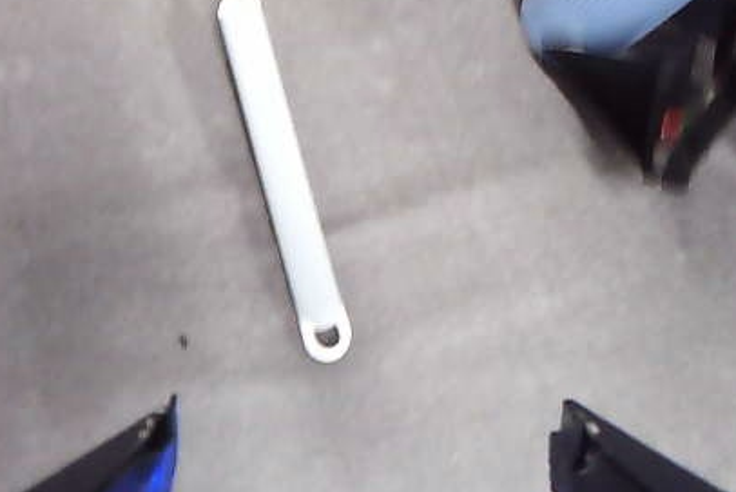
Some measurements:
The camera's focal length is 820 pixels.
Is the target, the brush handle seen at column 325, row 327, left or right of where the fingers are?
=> left
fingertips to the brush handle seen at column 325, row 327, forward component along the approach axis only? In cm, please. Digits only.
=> 19.6
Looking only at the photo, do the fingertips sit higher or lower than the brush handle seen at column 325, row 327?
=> lower
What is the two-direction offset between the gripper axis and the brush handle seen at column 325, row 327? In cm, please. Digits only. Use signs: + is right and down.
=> [-1.8, 7.2]
